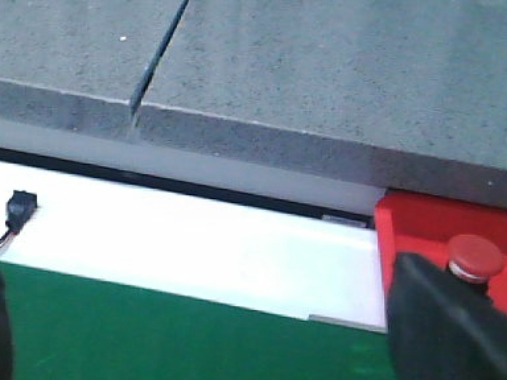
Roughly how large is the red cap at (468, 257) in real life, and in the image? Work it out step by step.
Real span ≈ 3.6 cm
Opposite edges: (449, 257), (503, 257)
Span in pixels = 503 − 449 = 54 px
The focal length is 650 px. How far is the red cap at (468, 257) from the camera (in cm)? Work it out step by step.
Depth = focal length × real span / span in pixels = 650 × 3.6 / 54 = 43.3 cm
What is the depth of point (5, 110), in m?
0.553
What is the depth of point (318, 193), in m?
0.571
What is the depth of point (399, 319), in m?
0.110
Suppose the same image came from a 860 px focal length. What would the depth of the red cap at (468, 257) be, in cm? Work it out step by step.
Depth = focal length × real span / span in pixels = 860 × 3.6 / 54 = 57.3 cm
